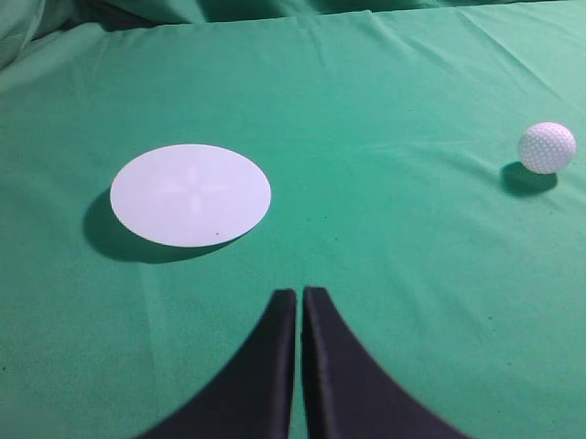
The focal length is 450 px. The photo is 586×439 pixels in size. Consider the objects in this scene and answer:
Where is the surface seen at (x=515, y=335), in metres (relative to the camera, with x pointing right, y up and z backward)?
(0.124, -0.073, -0.253)

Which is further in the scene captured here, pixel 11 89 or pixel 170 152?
pixel 11 89

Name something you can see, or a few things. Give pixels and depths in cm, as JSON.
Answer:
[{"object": "ball", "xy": [547, 148], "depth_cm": 33.6}, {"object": "white round plate", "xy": [189, 195], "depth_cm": 34.5}]

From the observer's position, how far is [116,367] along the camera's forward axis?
244mm

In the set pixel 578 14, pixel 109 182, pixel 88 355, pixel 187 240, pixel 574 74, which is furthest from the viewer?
pixel 578 14

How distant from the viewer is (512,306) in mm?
268

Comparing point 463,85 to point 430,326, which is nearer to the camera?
point 430,326

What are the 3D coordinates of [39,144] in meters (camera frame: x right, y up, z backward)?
(-0.230, 0.054, -0.413)

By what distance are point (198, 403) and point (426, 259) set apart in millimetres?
251

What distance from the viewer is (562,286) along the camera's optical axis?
0.278 m

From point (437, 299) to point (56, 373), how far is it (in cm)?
21.7

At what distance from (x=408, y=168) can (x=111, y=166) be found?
0.251 m

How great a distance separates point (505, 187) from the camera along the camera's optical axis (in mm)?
352

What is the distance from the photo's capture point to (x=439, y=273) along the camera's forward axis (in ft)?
0.946

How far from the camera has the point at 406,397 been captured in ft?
0.236

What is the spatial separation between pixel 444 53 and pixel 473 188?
0.271m

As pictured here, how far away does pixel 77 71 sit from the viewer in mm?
540

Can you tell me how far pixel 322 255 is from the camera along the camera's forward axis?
0.992ft
